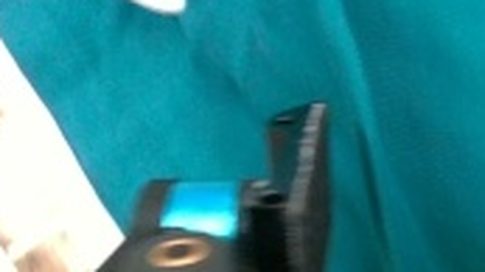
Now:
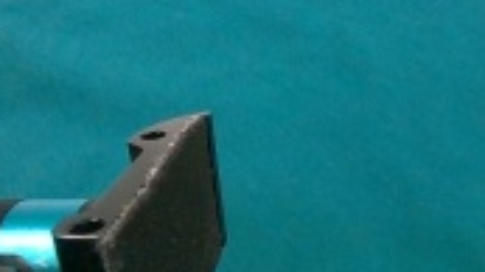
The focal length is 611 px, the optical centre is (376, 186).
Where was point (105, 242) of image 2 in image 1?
on the gripper
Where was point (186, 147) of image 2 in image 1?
on the gripper
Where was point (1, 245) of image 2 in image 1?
on the gripper
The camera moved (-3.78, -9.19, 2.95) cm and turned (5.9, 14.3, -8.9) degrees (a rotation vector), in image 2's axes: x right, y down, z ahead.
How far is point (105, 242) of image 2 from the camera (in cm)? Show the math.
Same point in image 1: it moves with the camera, so can't triangulate
Depth ≈ 7.2 cm
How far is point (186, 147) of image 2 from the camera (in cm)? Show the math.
Same point in image 1: it moves with the camera, so can't triangulate
Depth ≈ 9.8 cm
